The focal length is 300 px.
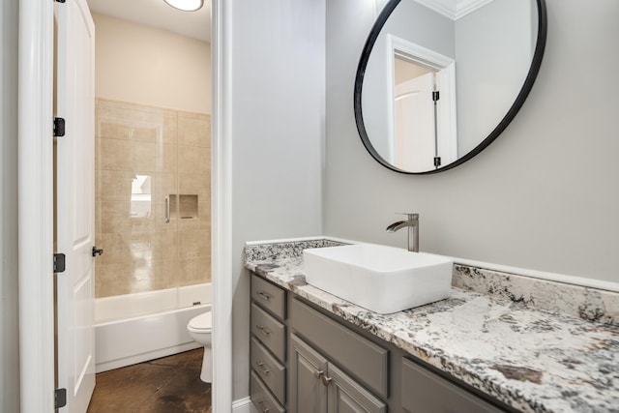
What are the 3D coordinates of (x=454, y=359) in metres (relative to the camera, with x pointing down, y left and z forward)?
(0.30, -0.28, 0.58)

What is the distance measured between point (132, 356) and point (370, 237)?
195 cm

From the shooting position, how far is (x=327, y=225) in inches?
71.7

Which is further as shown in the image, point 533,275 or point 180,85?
point 180,85

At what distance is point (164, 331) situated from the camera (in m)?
2.28

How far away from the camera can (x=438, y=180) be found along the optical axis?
3.90 ft

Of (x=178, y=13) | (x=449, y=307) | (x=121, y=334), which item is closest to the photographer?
(x=449, y=307)

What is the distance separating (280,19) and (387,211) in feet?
4.04

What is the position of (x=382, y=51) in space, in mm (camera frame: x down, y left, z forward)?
(-748, -353, 1452)

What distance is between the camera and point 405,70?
4.35 feet

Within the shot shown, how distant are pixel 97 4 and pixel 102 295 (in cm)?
243

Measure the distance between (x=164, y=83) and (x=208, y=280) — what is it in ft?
6.44

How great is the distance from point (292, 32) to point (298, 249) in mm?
1250

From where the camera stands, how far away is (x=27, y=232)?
1.21 meters

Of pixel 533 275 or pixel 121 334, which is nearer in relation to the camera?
pixel 533 275

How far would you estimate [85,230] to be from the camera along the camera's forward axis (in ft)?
5.46

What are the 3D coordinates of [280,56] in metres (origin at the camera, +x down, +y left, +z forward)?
(-0.85, 0.16, 1.69)

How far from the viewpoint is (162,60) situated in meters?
2.85

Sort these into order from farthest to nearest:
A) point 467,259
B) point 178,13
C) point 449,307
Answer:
point 178,13, point 467,259, point 449,307

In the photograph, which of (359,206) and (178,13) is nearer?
(359,206)

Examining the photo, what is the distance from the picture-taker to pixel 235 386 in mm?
1551

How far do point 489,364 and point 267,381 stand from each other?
1.09 metres

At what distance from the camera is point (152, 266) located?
9.18ft
